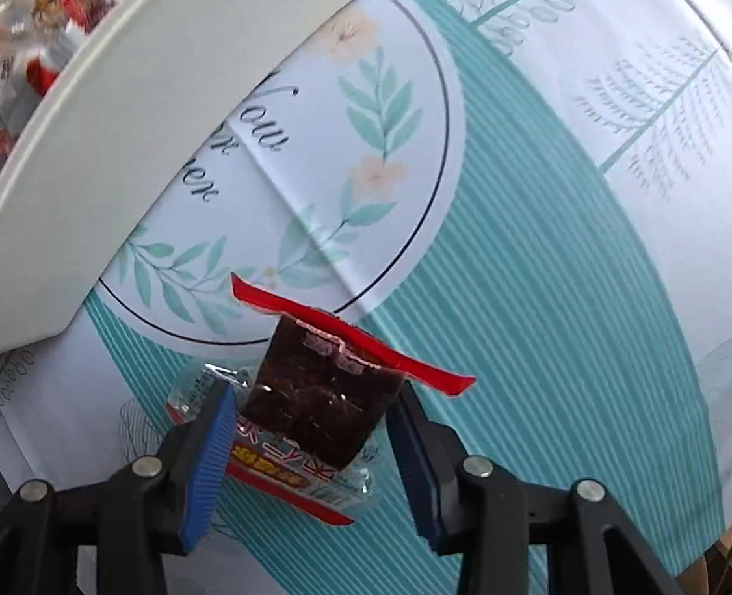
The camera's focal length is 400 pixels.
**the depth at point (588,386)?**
12.7 cm

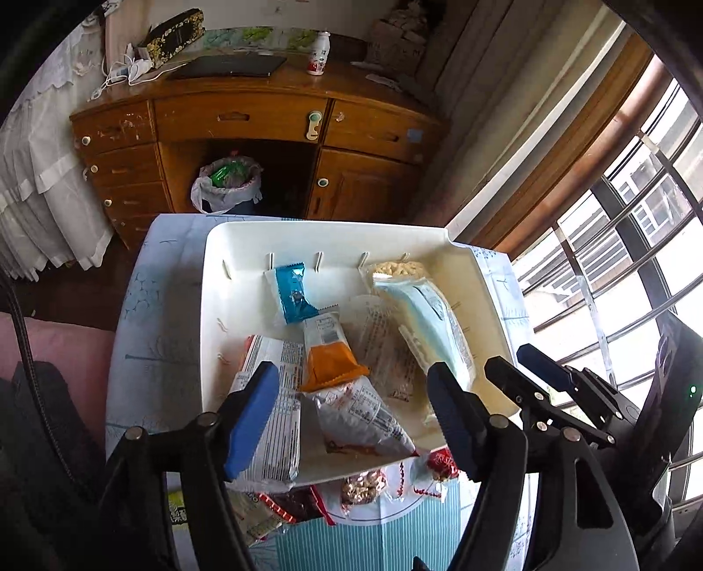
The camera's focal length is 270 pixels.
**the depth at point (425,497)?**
25.3 cm

